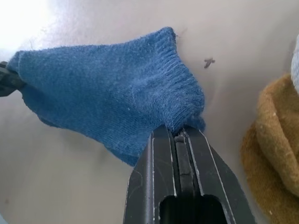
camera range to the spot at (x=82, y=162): 17.3 cm
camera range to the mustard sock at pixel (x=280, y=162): 9.5 cm
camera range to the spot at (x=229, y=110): 12.6 cm
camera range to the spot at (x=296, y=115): 9.3 cm
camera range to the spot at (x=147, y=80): 12.0 cm
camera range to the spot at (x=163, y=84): 11.0 cm
